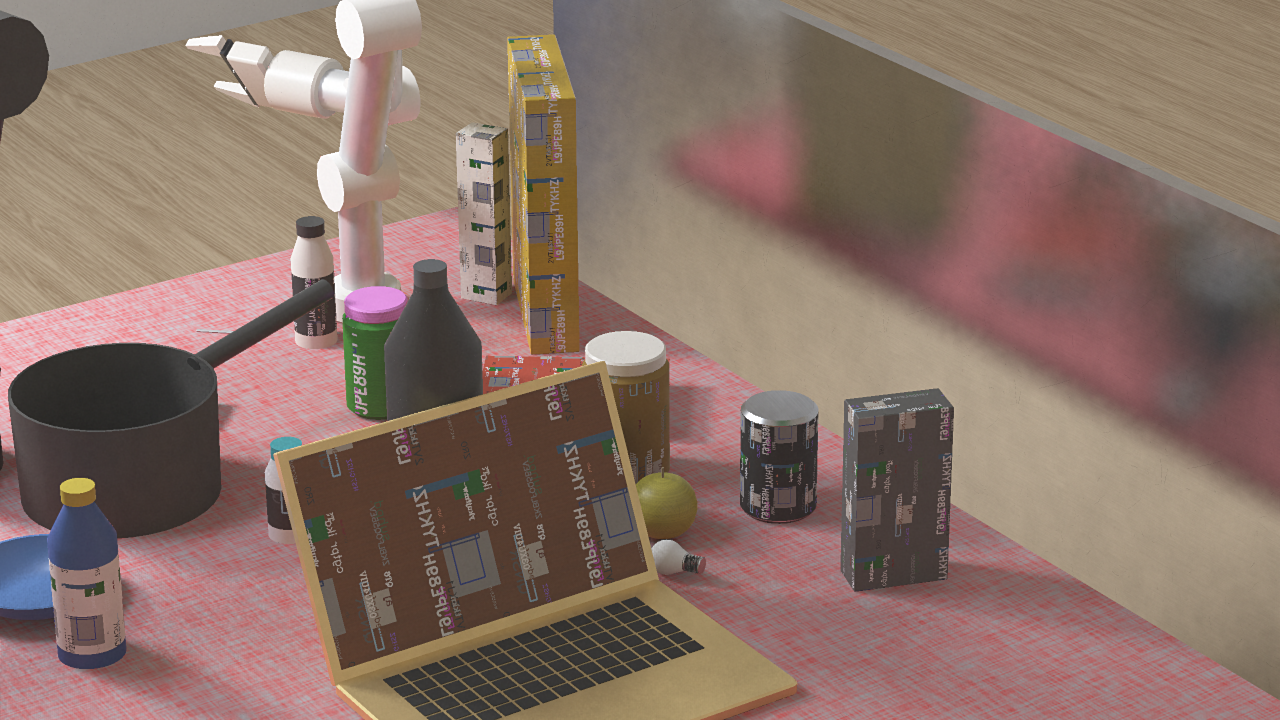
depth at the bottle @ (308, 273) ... 11.3 ft
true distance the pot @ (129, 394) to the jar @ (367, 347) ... 0.8 ft
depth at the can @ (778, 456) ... 10.1 ft
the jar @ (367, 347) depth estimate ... 10.8 ft
